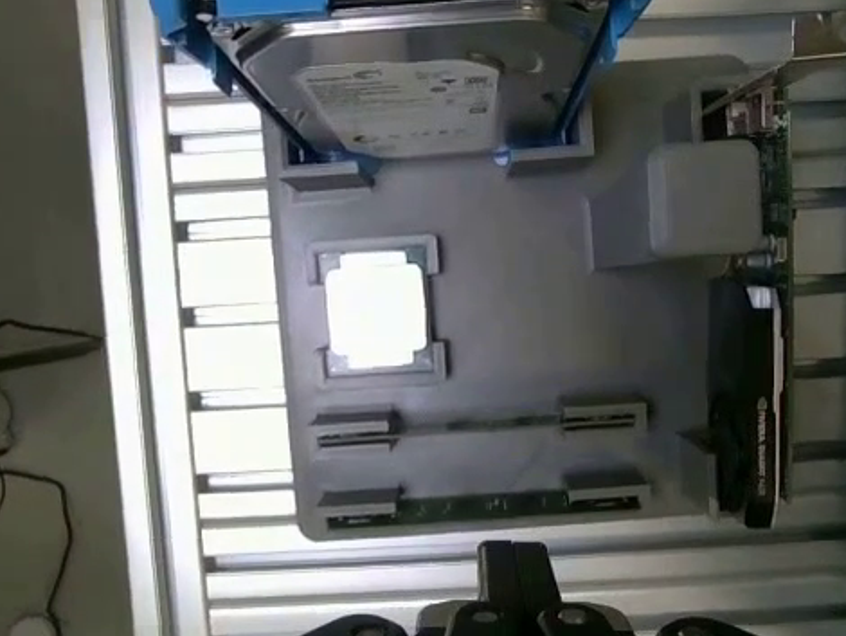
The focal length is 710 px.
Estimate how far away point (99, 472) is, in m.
1.210
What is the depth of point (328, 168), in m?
0.279
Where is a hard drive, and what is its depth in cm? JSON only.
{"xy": [391, 49], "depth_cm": 18.6}
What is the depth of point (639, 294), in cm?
31.9
